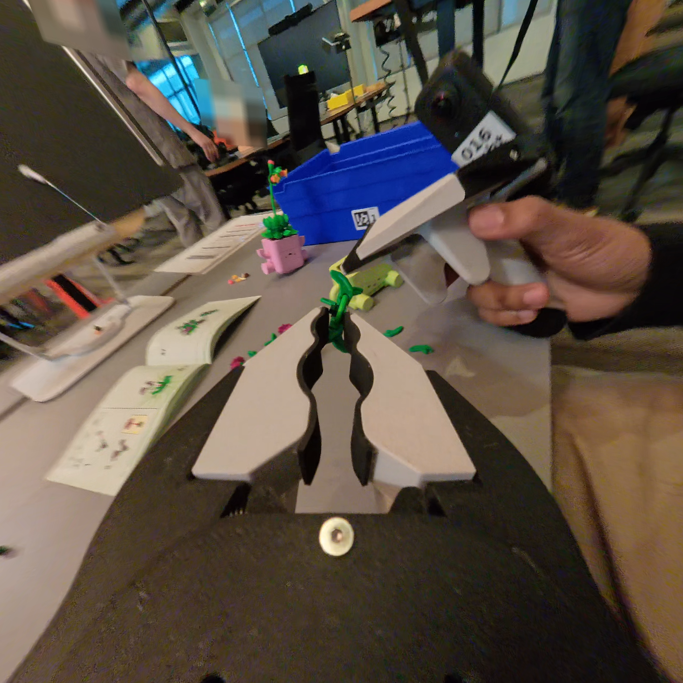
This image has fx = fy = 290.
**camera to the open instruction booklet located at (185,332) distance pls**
Roughly 13.7 in

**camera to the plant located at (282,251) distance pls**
Roughly 15.9 in

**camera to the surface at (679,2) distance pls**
Roughly 50.2 in

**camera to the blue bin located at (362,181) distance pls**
Roughly 14.7 in

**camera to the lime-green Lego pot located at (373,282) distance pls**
Roughly 12.2 in

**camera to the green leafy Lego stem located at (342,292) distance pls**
Roughly 5.8 in

